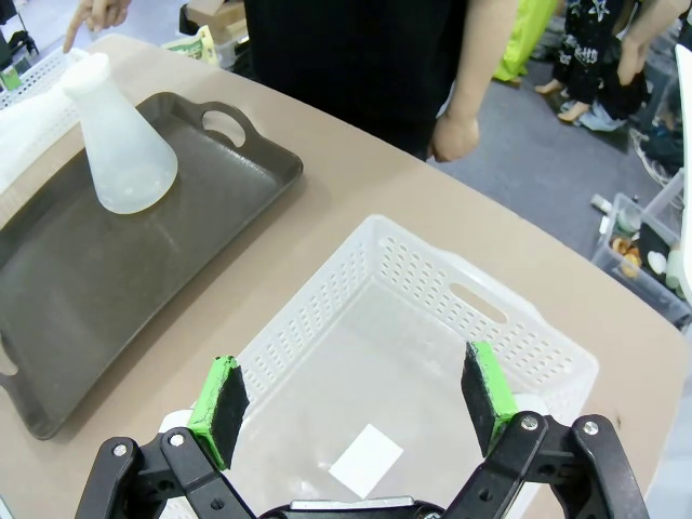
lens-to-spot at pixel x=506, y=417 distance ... 9.2 cm.
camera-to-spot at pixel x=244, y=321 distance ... 34.2 cm.
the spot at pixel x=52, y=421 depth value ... 28.1 cm.
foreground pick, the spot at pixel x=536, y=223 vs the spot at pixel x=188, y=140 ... The spot at pixel x=188, y=140.
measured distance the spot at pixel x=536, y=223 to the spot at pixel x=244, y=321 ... 137.8 cm.
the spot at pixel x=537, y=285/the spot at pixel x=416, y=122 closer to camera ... The spot at pixel x=537, y=285.
